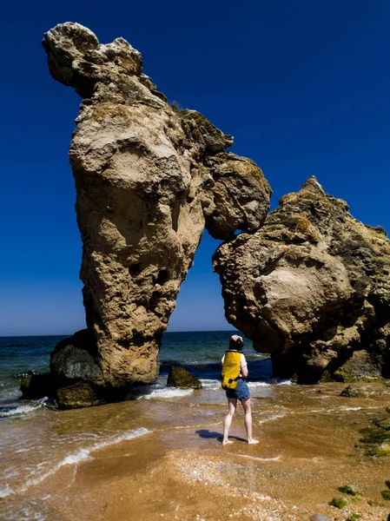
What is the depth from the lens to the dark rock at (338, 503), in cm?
445.5
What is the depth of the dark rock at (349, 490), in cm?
479.3
